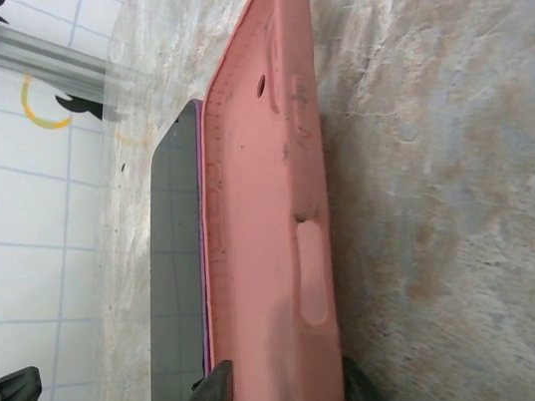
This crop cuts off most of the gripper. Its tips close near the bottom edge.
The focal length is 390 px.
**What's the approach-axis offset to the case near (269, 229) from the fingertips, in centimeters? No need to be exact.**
3 centimeters

